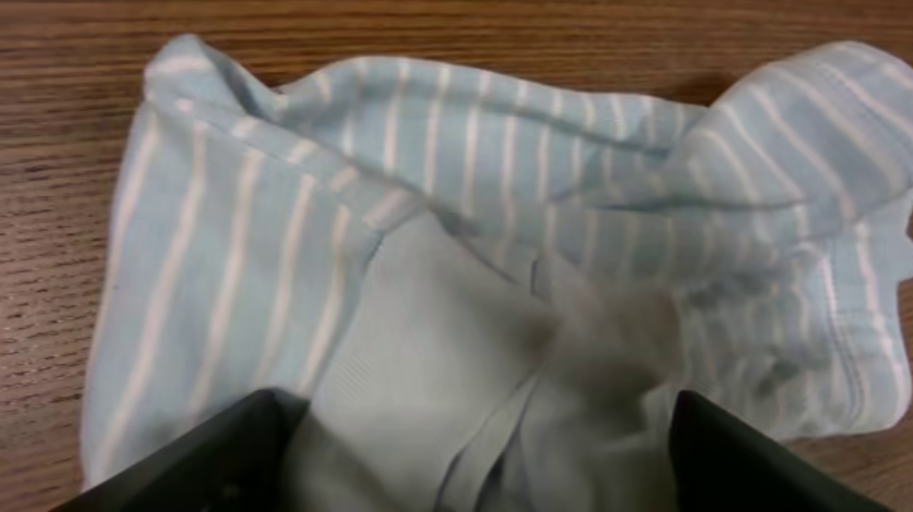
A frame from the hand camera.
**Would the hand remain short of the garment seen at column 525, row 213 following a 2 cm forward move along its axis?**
Yes

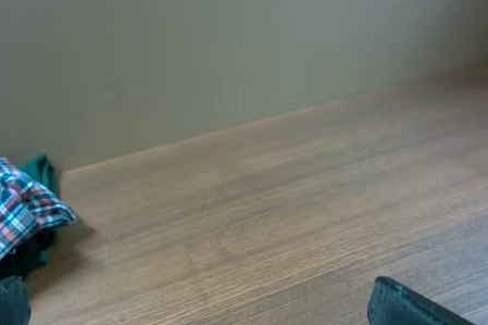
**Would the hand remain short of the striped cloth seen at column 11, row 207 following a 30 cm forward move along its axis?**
No

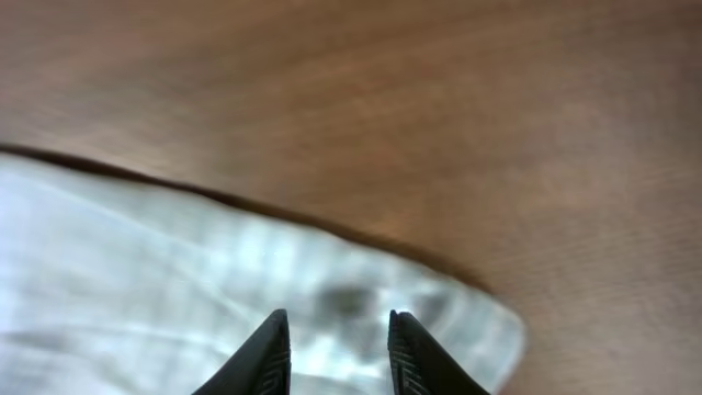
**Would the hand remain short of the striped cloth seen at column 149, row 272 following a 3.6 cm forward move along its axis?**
No

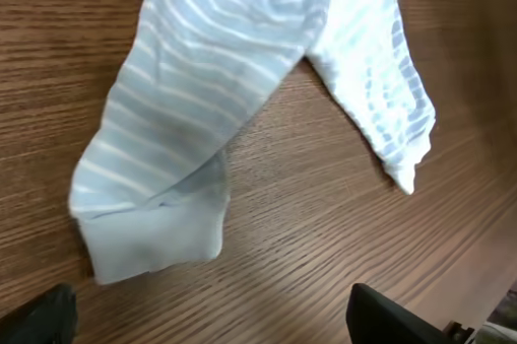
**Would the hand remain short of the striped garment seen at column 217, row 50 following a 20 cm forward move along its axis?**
No

